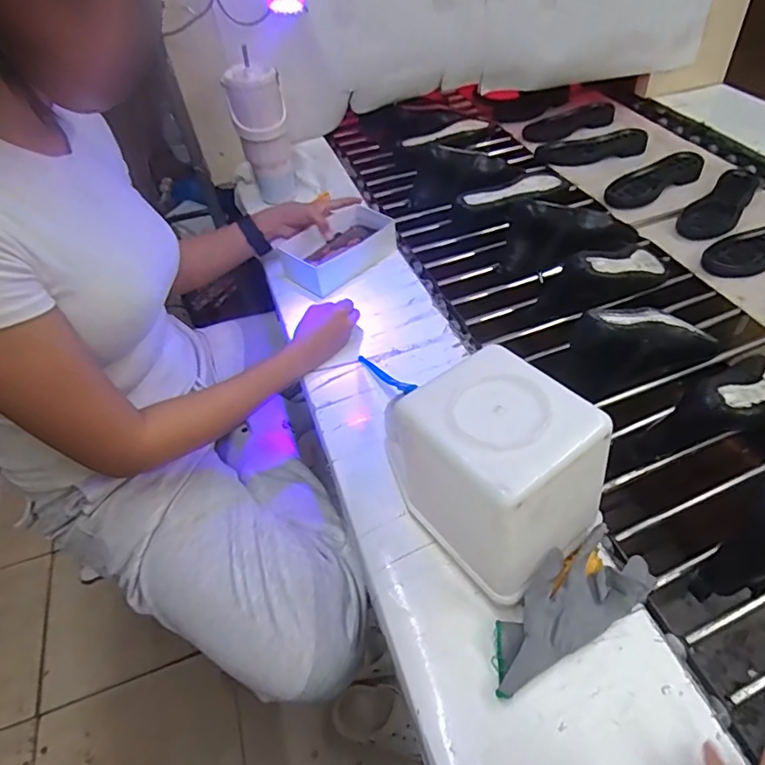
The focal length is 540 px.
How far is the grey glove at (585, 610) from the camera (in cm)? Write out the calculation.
Edges: (496, 691), (655, 577)
Actual size ≈ 17.7 cm
Size in the image = sqrt((655 - 496)^2 + (691 - 577)^2) = 196 px
Distance from the camera = focal length * actual size / size in the image = 540 * 17.7 / 196 = 48.8 cm
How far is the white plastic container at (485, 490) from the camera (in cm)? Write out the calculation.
Edges: (423, 384), (576, 546)
Actual size ≈ 20.8 cm
Size in the image = sqrt((576 - 423)^2 + (546 - 384)^2) = 223 px
Distance from the camera = focal length * actual size / size in the image = 540 * 20.8 / 223 = 50.4 cm
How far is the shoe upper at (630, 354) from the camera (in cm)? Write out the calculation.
Edges: (563, 381), (702, 330)
Actual size ≈ 20.3 cm
Size in the image = sqrt((702 - 563)^2 + (381 - 330)^2) = 148 px
Distance from the camera = focal length * actual size / size in the image = 540 * 20.3 / 148 = 74.1 cm
